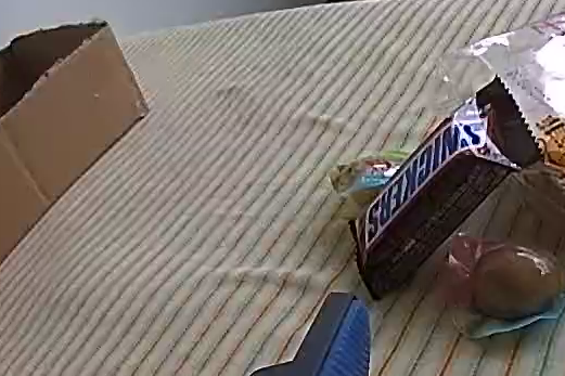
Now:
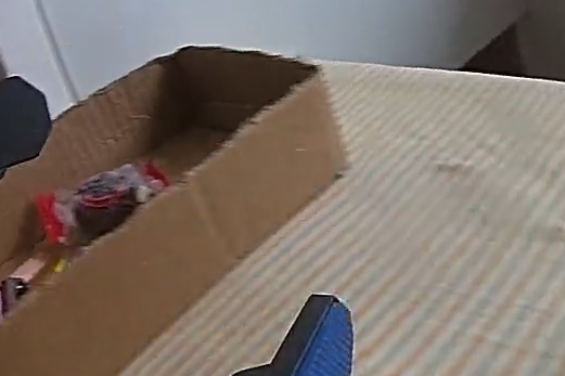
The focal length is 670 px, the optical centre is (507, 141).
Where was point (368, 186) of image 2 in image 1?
[161, 120]
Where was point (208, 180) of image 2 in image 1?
[15, 130]
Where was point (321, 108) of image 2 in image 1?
[113, 58]
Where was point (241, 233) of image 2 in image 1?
[53, 175]
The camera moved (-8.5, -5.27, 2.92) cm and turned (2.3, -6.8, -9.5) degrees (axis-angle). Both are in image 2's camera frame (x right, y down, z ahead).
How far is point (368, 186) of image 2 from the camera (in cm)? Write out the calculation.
Match in image 1: (161, 120)
Lens distortion: too large to triangulate
Estimated depth ≈ 36.1 cm
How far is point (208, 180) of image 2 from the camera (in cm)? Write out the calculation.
Match in image 1: (15, 130)
Lens distortion: too large to triangulate
Estimated depth ≈ 28.7 cm
